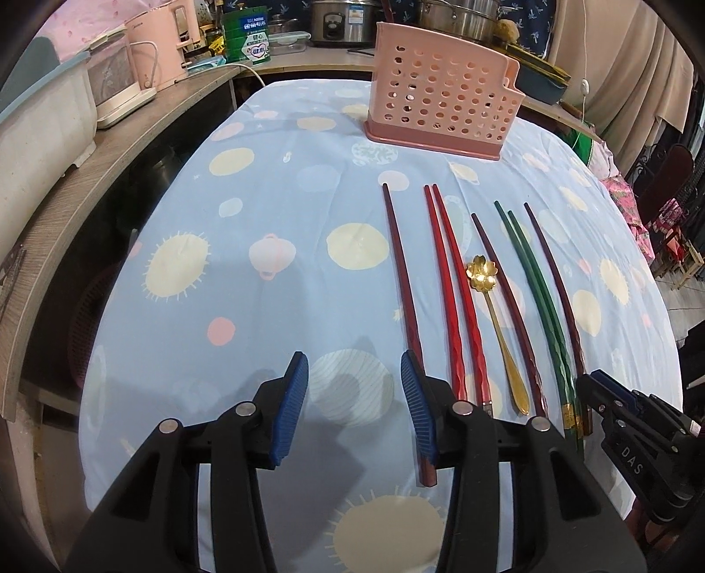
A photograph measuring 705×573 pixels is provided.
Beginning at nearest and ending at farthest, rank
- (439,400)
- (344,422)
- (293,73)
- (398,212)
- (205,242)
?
1. (439,400)
2. (344,422)
3. (205,242)
4. (398,212)
5. (293,73)

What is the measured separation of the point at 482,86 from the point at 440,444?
32.4 centimetres

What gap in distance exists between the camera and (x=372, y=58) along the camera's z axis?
1.752ft

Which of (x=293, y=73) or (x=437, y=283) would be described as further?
(x=293, y=73)

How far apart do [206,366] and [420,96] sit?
0.313 metres

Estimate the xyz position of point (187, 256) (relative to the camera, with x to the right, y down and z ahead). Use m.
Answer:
(-0.132, -0.024, 0.186)

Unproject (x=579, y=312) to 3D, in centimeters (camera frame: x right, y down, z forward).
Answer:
(20.5, 2.4, 18.1)

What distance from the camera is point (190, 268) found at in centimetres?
18.1

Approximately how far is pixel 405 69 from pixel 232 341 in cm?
29.0

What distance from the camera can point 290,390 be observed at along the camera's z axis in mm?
89

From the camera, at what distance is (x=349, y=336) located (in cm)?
16.3

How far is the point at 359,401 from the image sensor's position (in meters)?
0.143

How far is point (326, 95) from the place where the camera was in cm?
36.5

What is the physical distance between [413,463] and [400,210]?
19.1 cm

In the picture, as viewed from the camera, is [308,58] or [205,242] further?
[308,58]

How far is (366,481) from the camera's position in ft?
0.389

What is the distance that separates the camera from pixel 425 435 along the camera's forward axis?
0.076 meters

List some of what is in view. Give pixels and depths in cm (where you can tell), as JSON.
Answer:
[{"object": "pink perforated utensil holder", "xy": [443, 110], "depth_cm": 24.3}, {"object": "gold flower spoon", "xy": [482, 273], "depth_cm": 18.5}, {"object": "wooden counter", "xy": [66, 185]}]
